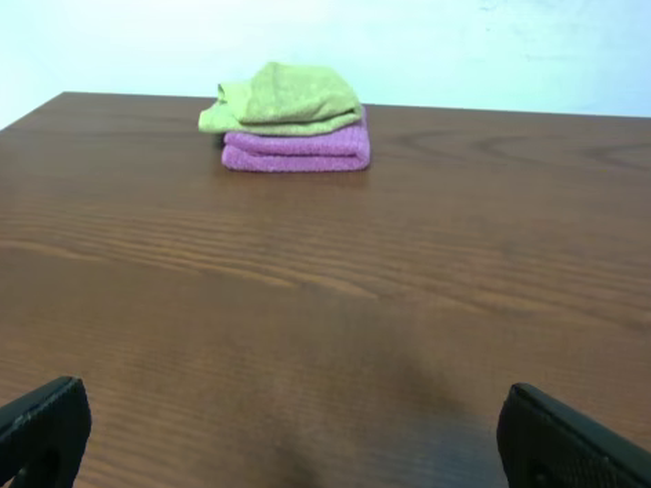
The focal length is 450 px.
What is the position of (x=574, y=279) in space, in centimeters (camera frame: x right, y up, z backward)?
(17.9, -2.6, -33.8)

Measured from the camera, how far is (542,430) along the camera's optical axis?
0.272 ft

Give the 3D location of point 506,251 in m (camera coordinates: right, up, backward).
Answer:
(0.141, -0.006, -0.362)

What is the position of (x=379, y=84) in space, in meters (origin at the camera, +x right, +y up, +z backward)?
(0.070, 0.210, -0.597)

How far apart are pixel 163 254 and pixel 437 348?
22.5 centimetres

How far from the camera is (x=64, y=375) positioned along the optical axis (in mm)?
270

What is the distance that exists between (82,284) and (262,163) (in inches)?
8.02

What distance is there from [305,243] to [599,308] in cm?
21.4

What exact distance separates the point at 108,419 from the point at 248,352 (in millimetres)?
91

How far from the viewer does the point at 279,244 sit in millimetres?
371

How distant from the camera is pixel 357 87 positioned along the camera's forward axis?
1.979 ft

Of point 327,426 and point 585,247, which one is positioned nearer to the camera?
point 327,426

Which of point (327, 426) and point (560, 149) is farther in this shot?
point (560, 149)

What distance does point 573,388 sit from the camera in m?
0.269

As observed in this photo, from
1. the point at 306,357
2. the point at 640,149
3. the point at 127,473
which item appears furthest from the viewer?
the point at 640,149

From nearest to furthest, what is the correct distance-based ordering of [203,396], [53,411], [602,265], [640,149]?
1. [53,411]
2. [203,396]
3. [602,265]
4. [640,149]

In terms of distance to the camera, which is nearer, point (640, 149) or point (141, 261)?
point (141, 261)

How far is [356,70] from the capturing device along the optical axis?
590 millimetres

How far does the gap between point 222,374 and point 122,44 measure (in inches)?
21.58

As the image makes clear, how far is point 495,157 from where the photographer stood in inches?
18.75

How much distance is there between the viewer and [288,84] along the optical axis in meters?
0.496

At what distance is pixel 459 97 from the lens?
592mm

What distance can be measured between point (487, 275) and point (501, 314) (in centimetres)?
4.0
